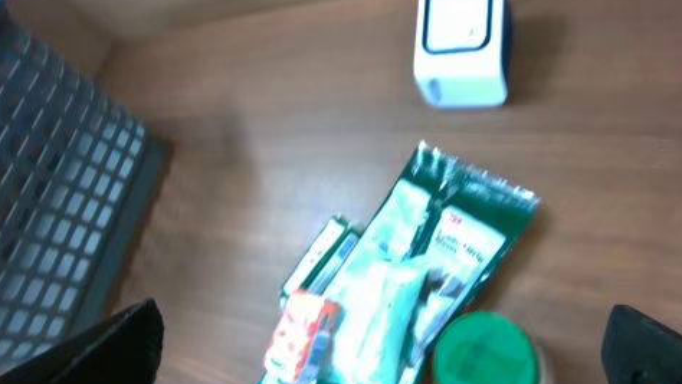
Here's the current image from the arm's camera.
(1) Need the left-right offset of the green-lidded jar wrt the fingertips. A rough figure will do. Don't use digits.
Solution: right seven centimetres
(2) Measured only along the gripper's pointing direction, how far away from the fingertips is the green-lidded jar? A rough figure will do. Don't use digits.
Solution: fourteen centimetres
